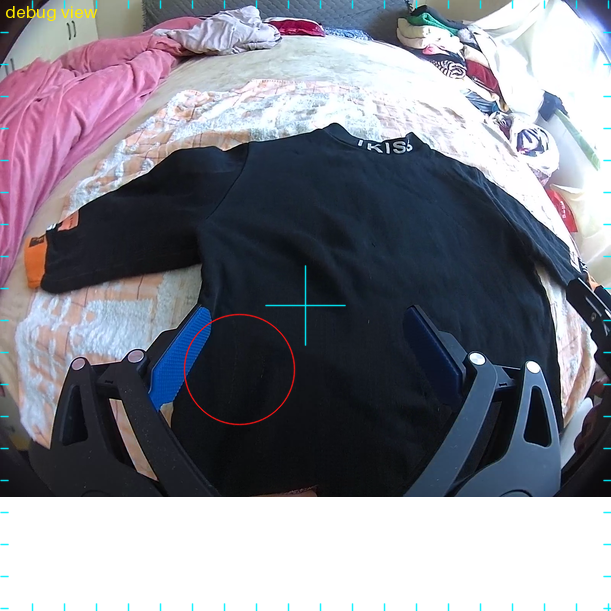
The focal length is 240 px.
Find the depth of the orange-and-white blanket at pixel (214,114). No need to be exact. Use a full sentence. The camera depth at the orange-and-white blanket at pixel (214,114) is 35 centimeters.
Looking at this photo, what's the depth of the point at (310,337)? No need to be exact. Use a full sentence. The camera's distance to the point at (310,337) comes out to 16 centimeters.
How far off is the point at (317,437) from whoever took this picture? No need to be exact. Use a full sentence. The distance from the camera to the point at (317,437) is 12 centimeters.
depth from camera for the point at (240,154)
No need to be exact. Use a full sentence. Looking through the camera, the point at (240,154) is about 27 centimeters away.
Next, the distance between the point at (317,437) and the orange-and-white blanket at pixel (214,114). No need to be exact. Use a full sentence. Between the point at (317,437) and the orange-and-white blanket at pixel (214,114), the distance is 46 centimeters.
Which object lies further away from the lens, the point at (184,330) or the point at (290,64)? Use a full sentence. As for the point at (184,330) and the point at (290,64), the farther away is the point at (290,64).
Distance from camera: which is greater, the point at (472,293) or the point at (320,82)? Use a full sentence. Between the point at (320,82) and the point at (472,293), the one that lies farther from the camera is the point at (320,82).
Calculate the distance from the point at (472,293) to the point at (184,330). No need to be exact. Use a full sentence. The actual distance between the point at (472,293) and the point at (184,330) is close to 25 centimeters.
